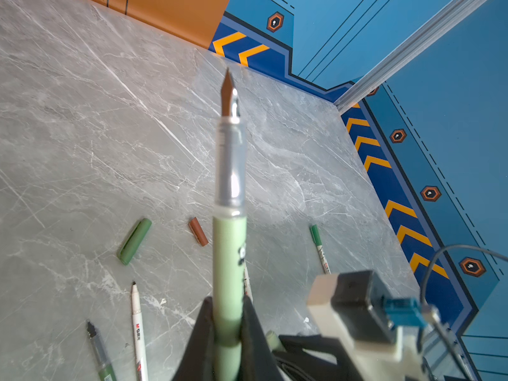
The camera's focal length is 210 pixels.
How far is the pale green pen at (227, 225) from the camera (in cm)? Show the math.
Actual size ≈ 1.1 cm
Opposite edges: (213, 225), (246, 225)
Size in the image = 246 - 213 = 33 px
Depth = focal length × actual size / size in the image = 210 × 1.1 / 33 = 7.0 cm
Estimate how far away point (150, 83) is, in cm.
40.1
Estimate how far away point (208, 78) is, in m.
0.495
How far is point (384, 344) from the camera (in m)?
0.128
